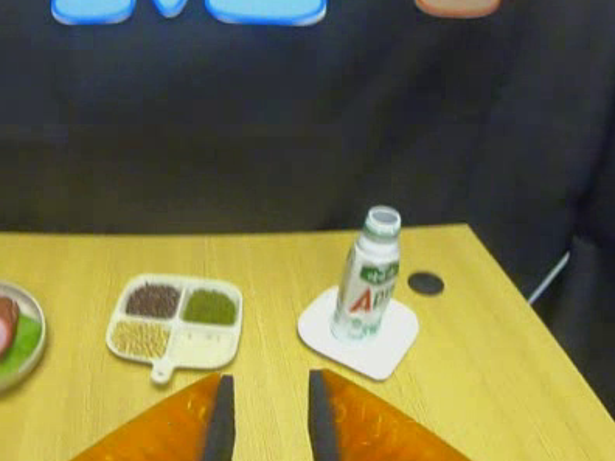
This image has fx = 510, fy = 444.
Determine whether the point at (558, 261) or the bottle near (368, 273) is closer to the camera.
The bottle near (368, 273)
i need the depth for the point at (241, 89)
Measure in centimetres.
65.4 centimetres
The point at (156, 300) is how far from the camera (centimetres)?
64.7 centimetres
Report the point-to-point distance between the point at (558, 261) and the bottle near (368, 273). Measure in centimetres.
58.0 centimetres
I need the actual distance from the point at (553, 306) to the point at (241, 89), not the on-screen one. Measure in centimetres.
76.3 centimetres
How far off is the point at (156, 300) from the point at (589, 263) (centimetres)?
74.9 centimetres
